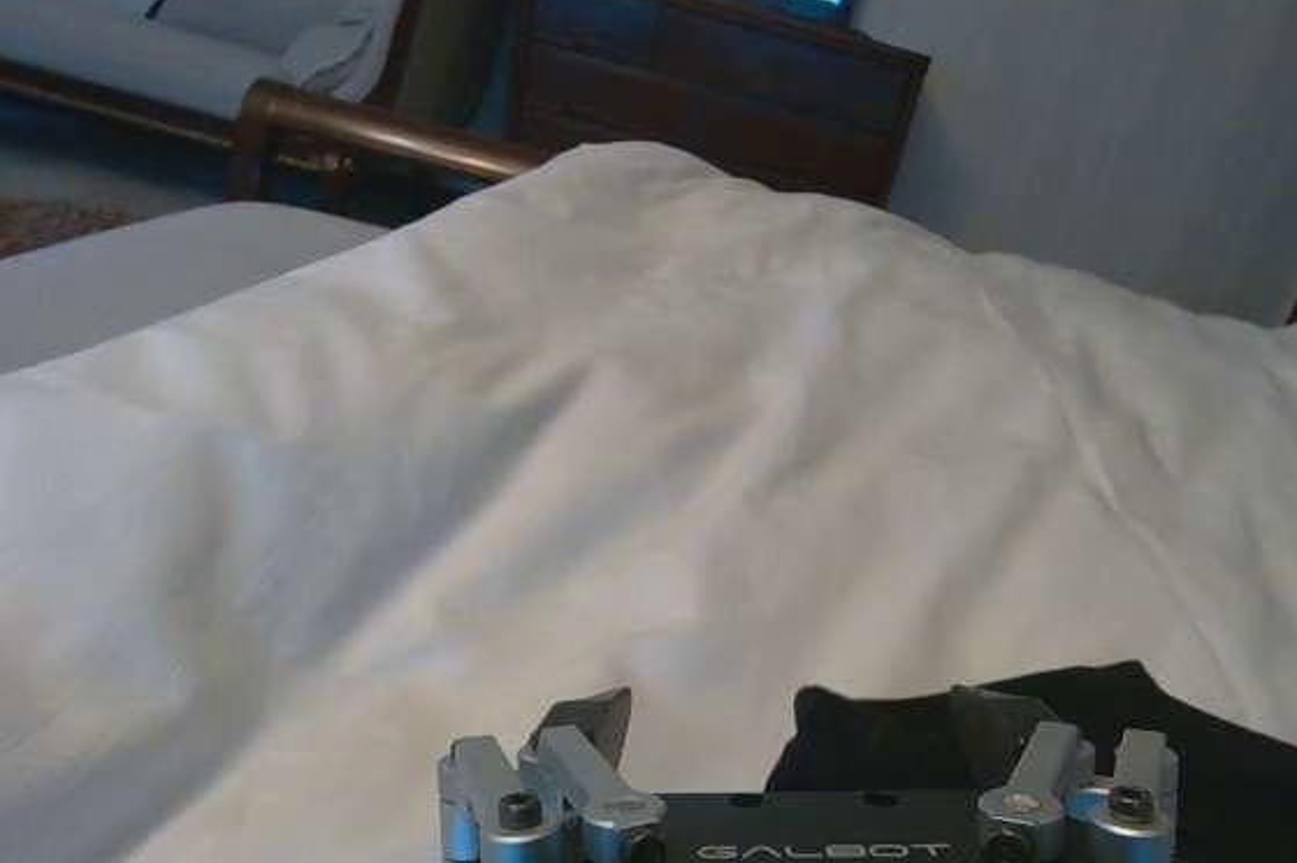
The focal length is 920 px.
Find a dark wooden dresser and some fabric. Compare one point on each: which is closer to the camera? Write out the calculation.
Dark wooden dresser: pixel (792, 103), depth ≈ 257.4 cm
Fabric: pixel (678, 432), depth ≈ 43.4 cm
Compare the depths: 43.4 < 257.4
Answer: fabric
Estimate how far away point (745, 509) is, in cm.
38.9
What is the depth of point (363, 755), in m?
0.245
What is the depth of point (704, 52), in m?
2.528
